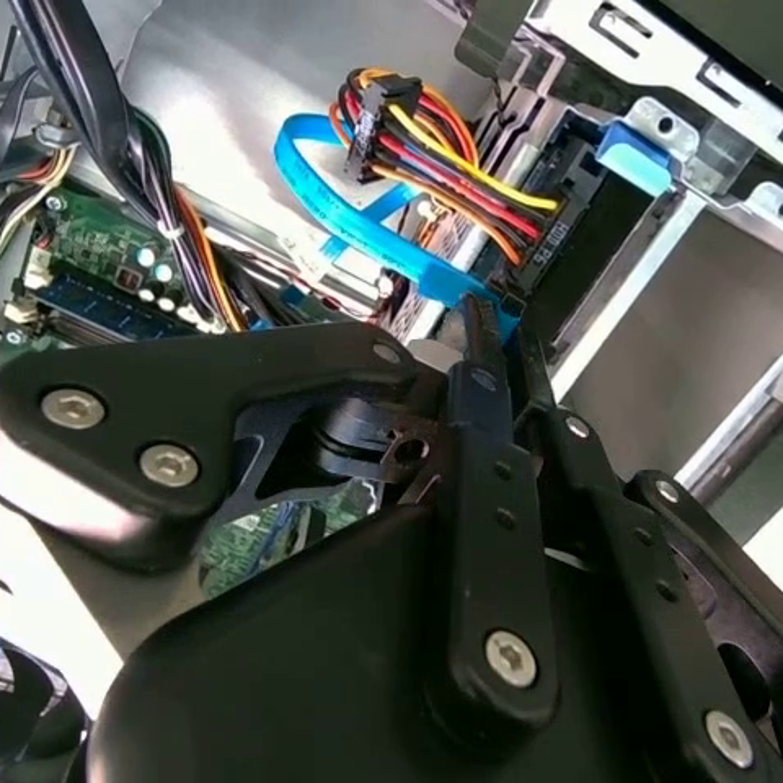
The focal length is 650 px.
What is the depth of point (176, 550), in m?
0.071
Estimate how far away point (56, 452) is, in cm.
6.7
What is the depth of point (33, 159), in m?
0.245
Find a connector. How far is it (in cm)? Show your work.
Location: (389, 90)
Opposite edges: (348, 173), (402, 76)
Apparent span = √((402 - 348)² + (173 - 76)²) = 111 px
True span ≈ 2.5 cm
Depth = focal length · true span / apparent span = 650 · 2.5 / 111 = 14.6 cm
